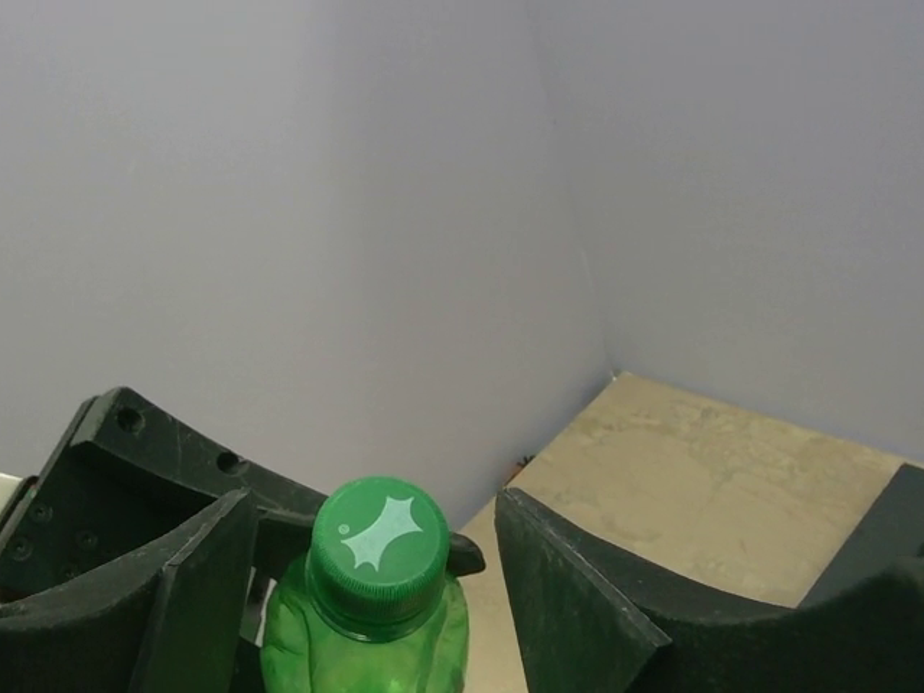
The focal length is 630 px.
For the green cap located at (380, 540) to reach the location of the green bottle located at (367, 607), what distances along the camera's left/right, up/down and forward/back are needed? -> 0.3 centimetres left; 1.4 centimetres down; 0.2 centimetres back
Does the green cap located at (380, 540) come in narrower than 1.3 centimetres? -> no
